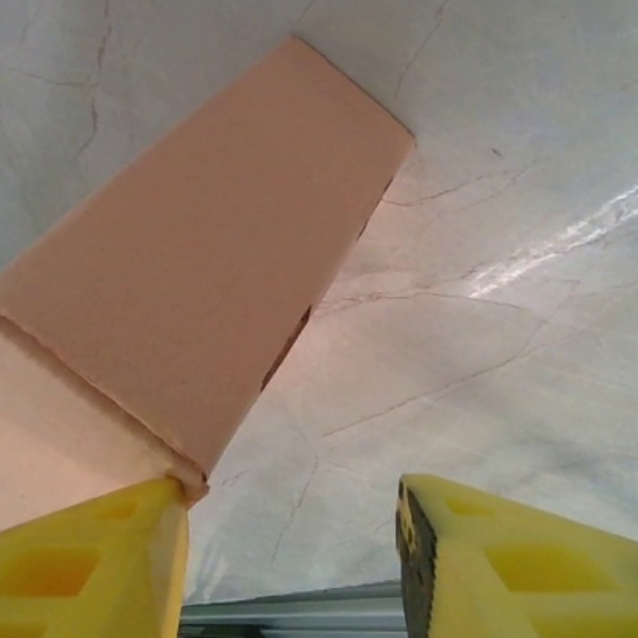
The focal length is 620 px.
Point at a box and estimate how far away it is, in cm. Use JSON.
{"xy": [149, 318], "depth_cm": 9.2}
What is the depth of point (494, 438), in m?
0.207
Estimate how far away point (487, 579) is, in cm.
6.1
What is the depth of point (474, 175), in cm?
15.0
